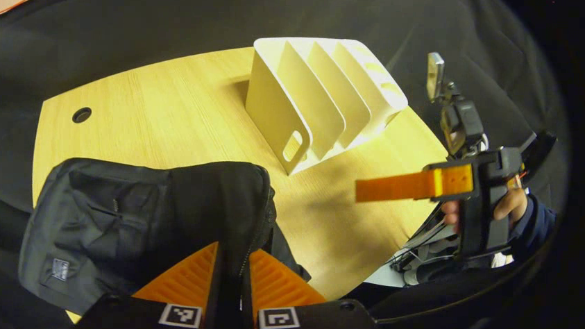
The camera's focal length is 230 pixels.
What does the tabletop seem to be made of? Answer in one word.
Wood

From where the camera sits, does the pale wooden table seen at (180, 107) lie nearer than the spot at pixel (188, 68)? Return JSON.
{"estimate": true}

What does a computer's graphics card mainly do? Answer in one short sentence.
It processes and produces the images shown on the screen.

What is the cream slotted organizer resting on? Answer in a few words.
On the table

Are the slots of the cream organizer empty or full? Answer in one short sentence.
The slots are empty.

